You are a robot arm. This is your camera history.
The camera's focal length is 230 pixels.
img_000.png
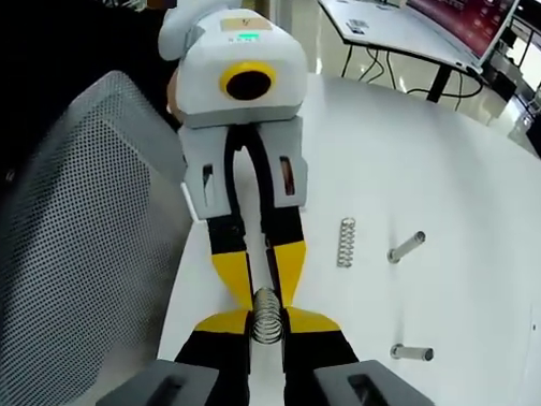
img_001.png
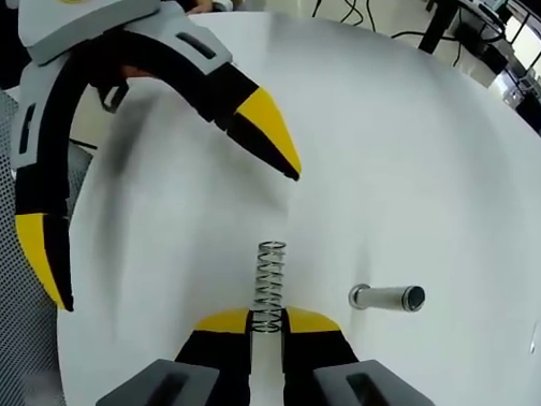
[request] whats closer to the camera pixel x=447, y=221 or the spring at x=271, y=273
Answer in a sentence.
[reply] Comparing pixel x=447, y=221 and the spring at x=271, y=273, the smaller distance from the camera belongs to the spring at x=271, y=273.
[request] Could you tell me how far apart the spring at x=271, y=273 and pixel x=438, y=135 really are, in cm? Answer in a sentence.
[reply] The distance of the spring at x=271, y=273 from pixel x=438, y=135 is about 21.7 centimetres.
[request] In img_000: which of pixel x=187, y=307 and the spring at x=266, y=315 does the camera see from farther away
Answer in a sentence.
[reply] In terms of distance to the camera, between pixel x=187, y=307 and the spring at x=266, y=315 the larger belongs to pixel x=187, y=307.
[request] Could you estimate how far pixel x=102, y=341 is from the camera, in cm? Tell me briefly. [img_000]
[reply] The camera is separated from pixel x=102, y=341 by 14.8 centimetres.
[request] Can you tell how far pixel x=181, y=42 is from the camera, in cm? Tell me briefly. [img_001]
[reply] The image puts pixel x=181, y=42 at a depth of 8.9 centimetres.
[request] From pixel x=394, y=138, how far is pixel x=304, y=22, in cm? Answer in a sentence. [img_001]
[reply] A string stretched from pixel x=394, y=138 to pixel x=304, y=22 would measure 22.2 centimetres.
